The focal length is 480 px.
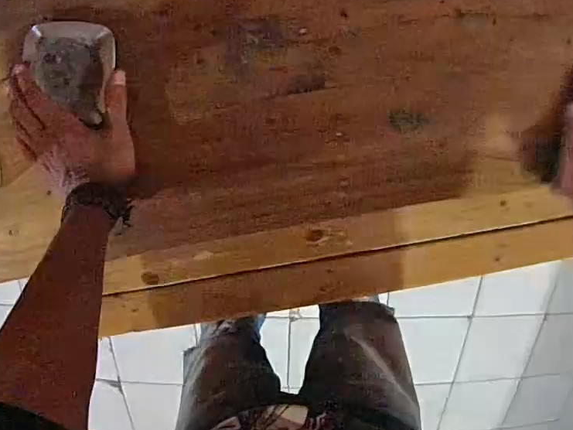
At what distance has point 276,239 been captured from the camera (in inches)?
31.40

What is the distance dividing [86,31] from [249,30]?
16.8 cm

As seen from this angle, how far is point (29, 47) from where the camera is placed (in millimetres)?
426

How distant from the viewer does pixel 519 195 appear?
0.756 m

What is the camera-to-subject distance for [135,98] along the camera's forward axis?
46.1 centimetres

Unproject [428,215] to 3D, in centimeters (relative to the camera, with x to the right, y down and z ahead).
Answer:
(23.7, -0.1, 77.6)

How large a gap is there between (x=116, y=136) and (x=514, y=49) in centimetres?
42.9

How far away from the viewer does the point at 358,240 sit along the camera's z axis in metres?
0.797

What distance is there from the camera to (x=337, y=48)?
1.488 ft

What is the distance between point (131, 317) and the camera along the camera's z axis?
0.863 metres

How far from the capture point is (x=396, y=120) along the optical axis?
48.2 cm

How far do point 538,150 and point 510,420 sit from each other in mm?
1640

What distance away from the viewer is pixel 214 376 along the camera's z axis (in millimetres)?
756

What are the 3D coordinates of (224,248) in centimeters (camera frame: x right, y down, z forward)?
(-10.4, 5.5, 79.2)

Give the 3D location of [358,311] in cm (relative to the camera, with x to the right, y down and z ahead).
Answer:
(13.9, 18.8, 90.3)
